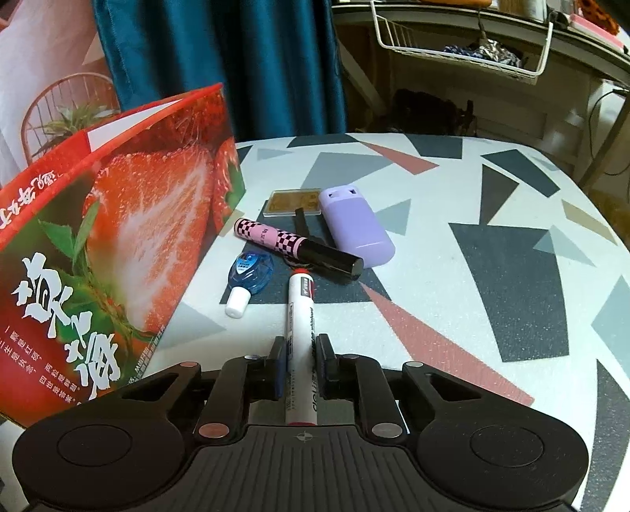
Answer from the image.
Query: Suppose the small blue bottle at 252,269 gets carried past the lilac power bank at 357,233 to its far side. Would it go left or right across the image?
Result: Right
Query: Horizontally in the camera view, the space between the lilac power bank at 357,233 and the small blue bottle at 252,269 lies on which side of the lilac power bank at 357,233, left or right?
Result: Left
